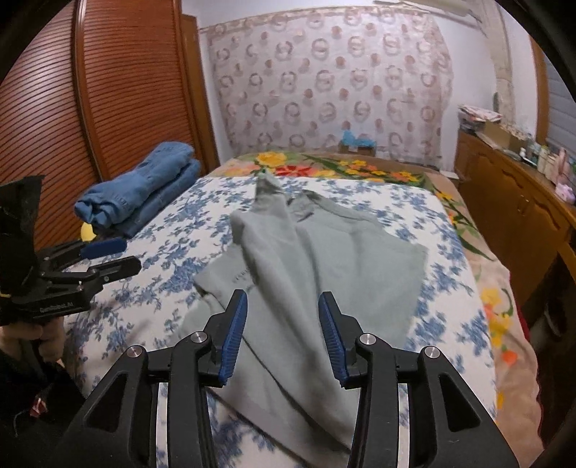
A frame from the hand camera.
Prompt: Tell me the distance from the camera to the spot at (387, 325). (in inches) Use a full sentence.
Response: The scene depth at the spot at (387, 325) is 7.0 inches.

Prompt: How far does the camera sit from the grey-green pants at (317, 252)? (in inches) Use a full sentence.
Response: Looking through the camera, the grey-green pants at (317, 252) are about 10.4 inches away.

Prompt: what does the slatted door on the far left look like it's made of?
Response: wood

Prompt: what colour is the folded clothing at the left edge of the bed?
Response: The folded clothing is blue.

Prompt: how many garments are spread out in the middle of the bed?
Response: one

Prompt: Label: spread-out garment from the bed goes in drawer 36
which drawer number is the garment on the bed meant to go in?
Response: drawer 36

